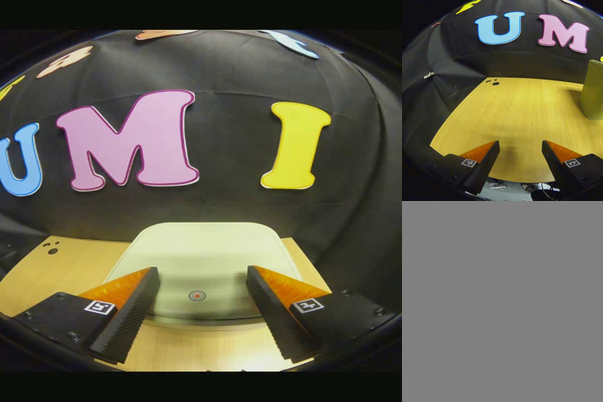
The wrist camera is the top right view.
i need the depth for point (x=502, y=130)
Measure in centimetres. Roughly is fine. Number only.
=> 33
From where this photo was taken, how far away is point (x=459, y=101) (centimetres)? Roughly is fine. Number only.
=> 80
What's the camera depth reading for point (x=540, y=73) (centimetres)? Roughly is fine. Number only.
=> 59
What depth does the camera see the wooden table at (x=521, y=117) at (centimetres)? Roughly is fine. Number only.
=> 38
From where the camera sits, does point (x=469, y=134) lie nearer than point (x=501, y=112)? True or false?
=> True.
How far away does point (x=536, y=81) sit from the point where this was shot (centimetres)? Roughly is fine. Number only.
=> 67
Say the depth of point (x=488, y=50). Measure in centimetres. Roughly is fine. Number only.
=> 55
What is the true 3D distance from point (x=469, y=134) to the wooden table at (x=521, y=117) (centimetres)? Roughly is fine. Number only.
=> 24
